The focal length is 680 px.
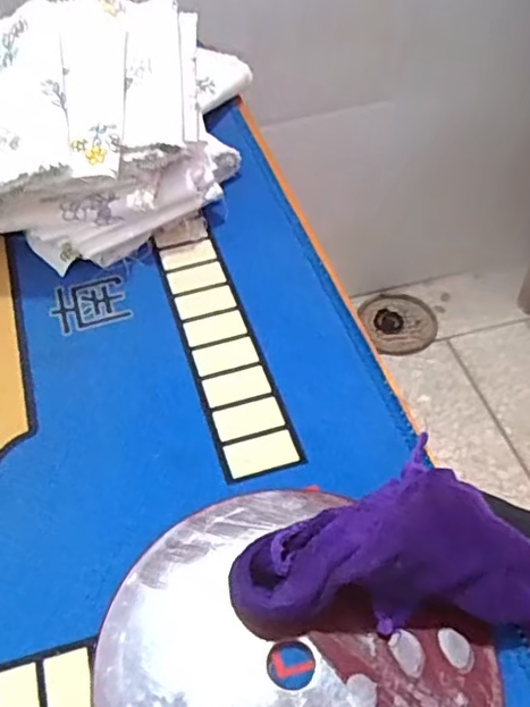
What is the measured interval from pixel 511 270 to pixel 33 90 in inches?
46.19

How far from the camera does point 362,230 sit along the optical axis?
4.487 feet

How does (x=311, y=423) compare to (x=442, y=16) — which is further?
(x=442, y=16)

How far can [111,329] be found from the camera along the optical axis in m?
0.465

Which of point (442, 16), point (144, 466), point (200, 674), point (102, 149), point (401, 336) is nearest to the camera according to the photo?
point (200, 674)

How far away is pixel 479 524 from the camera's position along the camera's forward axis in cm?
32.6

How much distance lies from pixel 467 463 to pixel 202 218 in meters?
0.764

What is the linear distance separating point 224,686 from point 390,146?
110.1 centimetres

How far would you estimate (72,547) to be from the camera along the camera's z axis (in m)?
0.358

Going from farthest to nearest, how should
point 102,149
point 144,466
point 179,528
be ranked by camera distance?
1. point 102,149
2. point 144,466
3. point 179,528

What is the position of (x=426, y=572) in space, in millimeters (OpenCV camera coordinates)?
(72, 98, 303)

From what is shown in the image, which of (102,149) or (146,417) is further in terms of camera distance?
(102,149)

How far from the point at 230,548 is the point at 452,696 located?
0.123m

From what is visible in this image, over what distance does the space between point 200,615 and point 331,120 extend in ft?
3.360

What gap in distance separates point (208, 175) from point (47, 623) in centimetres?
33.0

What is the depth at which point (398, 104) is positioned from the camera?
1.185 metres

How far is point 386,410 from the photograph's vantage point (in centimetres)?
41.1

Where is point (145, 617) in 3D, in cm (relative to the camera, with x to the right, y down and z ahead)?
(-5.8, 12.9, 32.3)

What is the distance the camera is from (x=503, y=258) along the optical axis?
1.414 meters

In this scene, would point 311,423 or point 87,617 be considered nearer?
point 87,617

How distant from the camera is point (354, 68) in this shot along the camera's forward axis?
112.5 centimetres

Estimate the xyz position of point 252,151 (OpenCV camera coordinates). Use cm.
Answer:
(-1.1, -16.8, 58.5)

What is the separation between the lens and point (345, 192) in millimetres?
1315
